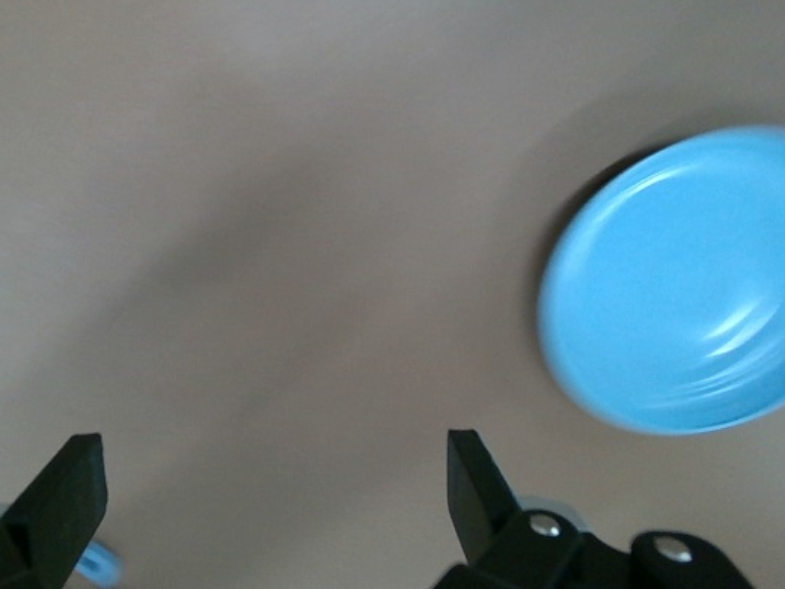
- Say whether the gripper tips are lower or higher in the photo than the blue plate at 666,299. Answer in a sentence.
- In the photo, the gripper tips appear lower than the blue plate at 666,299.
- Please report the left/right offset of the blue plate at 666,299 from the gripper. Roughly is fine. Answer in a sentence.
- I need to move sideways to line up with the blue plate at 666,299, and the move is 9 inches to the right.
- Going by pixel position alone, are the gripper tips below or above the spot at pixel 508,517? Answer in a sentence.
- In the image, the gripper tips are above the spot at pixel 508,517.
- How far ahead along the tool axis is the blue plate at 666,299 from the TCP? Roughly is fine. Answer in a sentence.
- Counting only the direction the gripper points, the blue plate at 666,299 is ahead of the jaw tips by 8 inches.
